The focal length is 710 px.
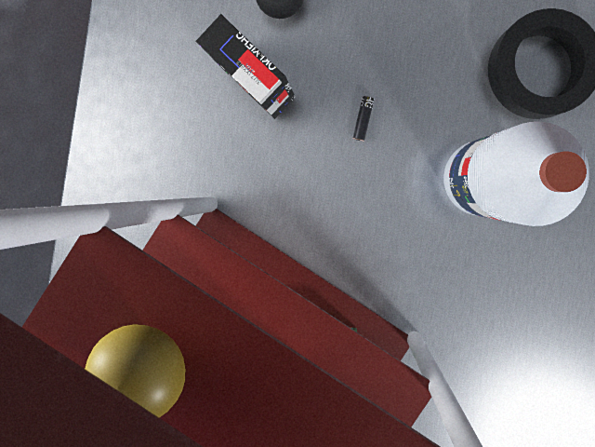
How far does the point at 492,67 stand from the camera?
2.623ft

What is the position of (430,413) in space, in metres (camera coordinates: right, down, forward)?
(0.159, 0.226, 0.846)

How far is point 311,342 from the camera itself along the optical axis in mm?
641

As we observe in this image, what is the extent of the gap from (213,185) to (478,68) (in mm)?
338

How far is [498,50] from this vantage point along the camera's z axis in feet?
2.54

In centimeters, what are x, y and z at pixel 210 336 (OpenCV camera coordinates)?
(-5.4, 7.0, 44.2)

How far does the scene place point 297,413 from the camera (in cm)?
44.1

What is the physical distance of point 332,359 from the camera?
64.1cm

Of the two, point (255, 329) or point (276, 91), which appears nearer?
point (255, 329)

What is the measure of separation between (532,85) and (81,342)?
0.60 meters

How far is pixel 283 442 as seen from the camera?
1.451 ft

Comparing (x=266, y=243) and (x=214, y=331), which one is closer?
(x=214, y=331)

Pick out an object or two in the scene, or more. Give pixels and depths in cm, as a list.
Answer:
- bottle (520, 175): 56.0 cm
- box (246, 65): 68.1 cm
- ball (140, 366): 39.1 cm

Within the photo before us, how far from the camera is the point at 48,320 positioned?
1.467 feet

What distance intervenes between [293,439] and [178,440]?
0.21 meters

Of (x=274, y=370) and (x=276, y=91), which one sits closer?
(x=274, y=370)

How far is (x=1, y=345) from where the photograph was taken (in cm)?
24.1

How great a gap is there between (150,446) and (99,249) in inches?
8.80
